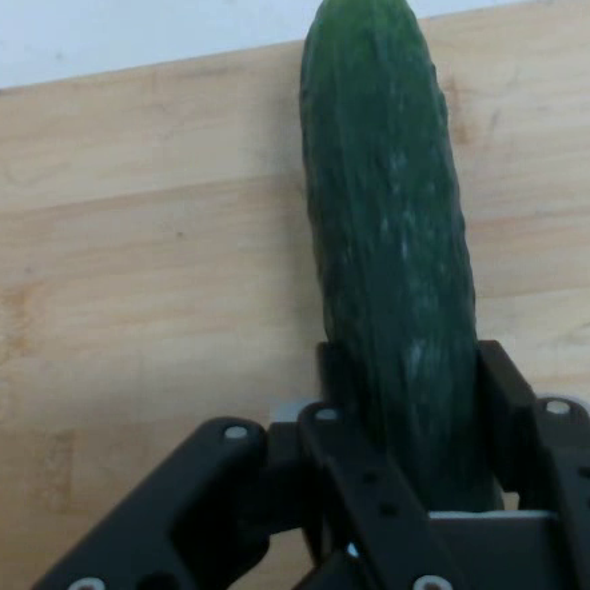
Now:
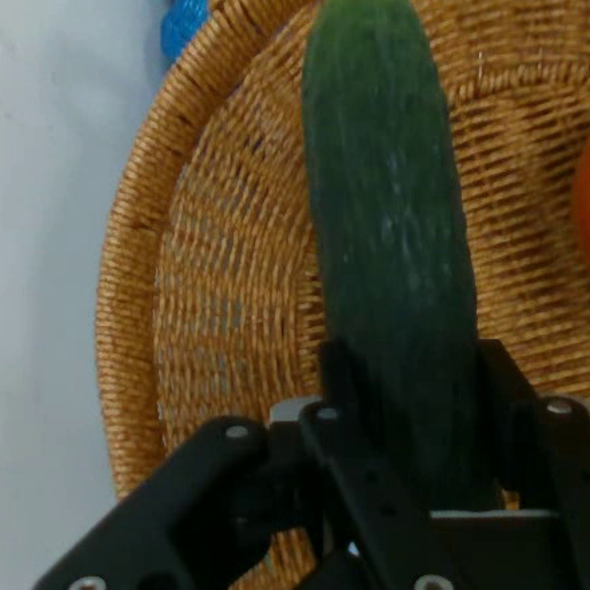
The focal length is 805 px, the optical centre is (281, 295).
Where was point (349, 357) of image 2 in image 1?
moved
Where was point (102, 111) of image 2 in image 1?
out of view
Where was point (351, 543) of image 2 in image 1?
on the gripper
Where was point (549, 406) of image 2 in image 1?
on the gripper
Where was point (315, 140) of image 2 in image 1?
moved
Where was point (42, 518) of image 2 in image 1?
out of view
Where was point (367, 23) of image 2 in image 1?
moved
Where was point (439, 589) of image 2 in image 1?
on the gripper
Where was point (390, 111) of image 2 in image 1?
moved
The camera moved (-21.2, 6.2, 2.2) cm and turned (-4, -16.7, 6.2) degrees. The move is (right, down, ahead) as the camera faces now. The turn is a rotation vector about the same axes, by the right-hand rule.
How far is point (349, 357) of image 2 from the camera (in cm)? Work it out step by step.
In image 1: it moved, so can't triangulate
Depth ≈ 18.0 cm
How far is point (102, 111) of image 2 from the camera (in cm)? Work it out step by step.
In image 1: out of view, so can't triangulate
Depth ≈ 37.2 cm
